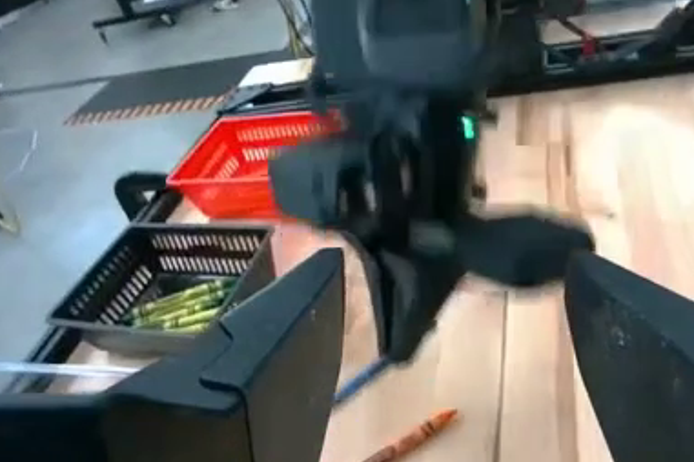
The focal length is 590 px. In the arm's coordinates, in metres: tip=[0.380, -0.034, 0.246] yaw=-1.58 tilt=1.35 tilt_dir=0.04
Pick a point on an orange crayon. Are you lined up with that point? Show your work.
Orange crayon: pixel (405, 446)
Spot straight below the gripper: below the image
Offset right in the image ≈ -0.064 m
Offset up in the image ≈ 0.122 m
Image right, in the arm's axes = (cos(yaw), sin(yaw)) = (cos(-1.58), sin(-1.58)) = (-0.009, -1.000)
Image up, in the arm's axes = (-sin(yaw), cos(yaw)) = (1.000, -0.009)
Move = offset right × image right + offset up × image up = -0.064 × (-0.009, -1.000) + 0.122 × (1.000, -0.009) = (0.123, 0.063) m
Target = tip + move = (0.380, -0.034) + (0.123, 0.063) = (0.503, 0.029) m
Length of the move = √(0.123² + 0.063²) = 0.138 m
Lined up (within 0.02 m)? 0.138 ≥ 0.02, so no
